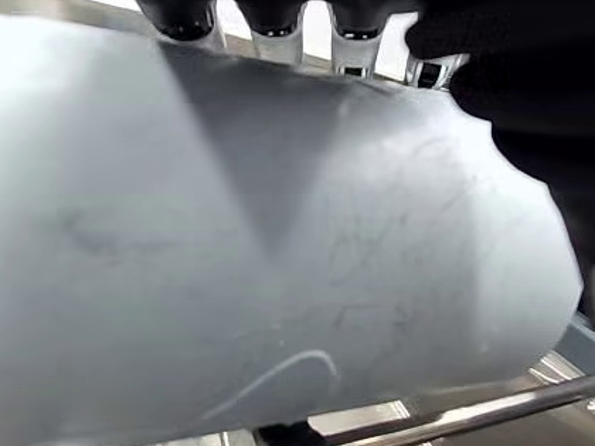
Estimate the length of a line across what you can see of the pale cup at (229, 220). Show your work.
Physical size ≈ 7.9 cm
Edge pixels: (200, 51), (265, 423)
Size in pixels = √((265 − 200)² + (423 − 51)²) = 378 px
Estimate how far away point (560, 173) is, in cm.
6.5
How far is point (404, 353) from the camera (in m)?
0.095
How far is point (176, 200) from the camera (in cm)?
7.4
